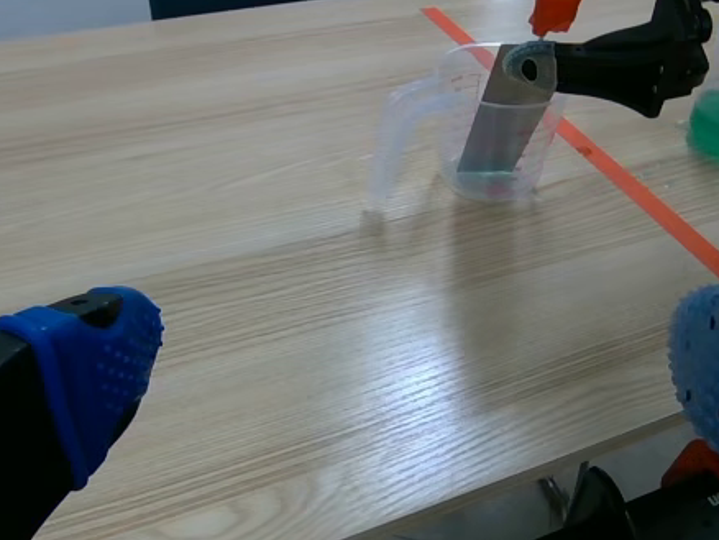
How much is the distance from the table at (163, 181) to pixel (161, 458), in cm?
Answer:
Roughly 23.5 centimeters in a straight line.
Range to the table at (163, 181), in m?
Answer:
0.481 meters from the camera.
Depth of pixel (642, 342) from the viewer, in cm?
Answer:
It's 37.3 centimeters away.
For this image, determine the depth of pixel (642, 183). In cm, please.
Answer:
Approximately 48.8 centimeters.
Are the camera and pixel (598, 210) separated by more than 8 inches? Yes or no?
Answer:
Yes
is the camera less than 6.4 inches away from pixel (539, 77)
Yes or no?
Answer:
No
